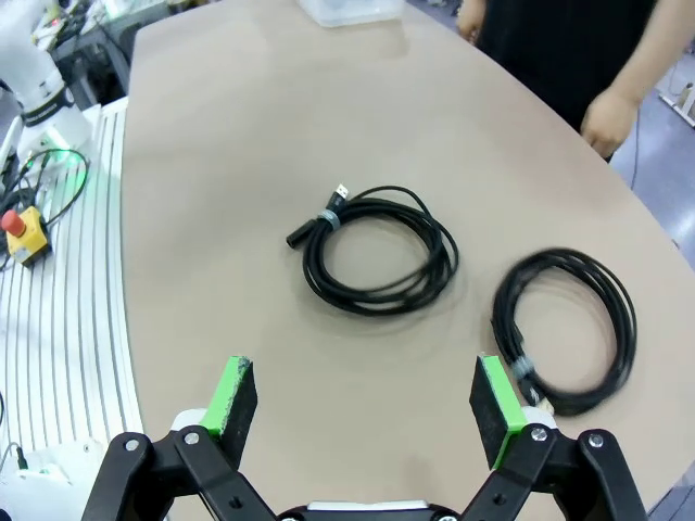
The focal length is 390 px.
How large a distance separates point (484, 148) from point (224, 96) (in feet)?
1.24

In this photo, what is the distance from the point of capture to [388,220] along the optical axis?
15.27 inches

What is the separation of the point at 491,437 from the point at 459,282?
9.93 inches

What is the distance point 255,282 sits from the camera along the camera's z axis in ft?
1.17

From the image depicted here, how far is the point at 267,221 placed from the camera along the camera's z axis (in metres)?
0.39

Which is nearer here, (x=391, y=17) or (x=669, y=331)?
(x=669, y=331)

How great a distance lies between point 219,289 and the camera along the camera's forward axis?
0.35 metres

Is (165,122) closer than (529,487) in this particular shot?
No

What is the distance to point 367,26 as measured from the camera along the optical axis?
64.0 cm

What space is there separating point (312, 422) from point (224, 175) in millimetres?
295

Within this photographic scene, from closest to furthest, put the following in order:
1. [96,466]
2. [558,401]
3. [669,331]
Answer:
[558,401] → [669,331] → [96,466]

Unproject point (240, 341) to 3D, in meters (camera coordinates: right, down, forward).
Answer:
(-0.094, 0.061, 0.326)

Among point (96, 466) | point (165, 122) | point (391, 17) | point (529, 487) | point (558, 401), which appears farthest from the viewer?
point (391, 17)

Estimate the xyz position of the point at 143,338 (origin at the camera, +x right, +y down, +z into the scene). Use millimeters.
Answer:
(-191, 63, 329)

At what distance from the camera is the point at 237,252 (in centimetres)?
37.5

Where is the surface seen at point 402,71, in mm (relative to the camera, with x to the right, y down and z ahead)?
(81, -304, 543)

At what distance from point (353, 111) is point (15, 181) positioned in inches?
28.91

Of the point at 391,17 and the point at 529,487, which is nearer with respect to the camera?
the point at 529,487

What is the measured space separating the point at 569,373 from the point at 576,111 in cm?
49.2

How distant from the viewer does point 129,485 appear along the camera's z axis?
2.83 inches

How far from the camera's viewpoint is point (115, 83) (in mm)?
1857

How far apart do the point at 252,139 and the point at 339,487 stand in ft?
1.32

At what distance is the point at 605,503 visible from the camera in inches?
2.51
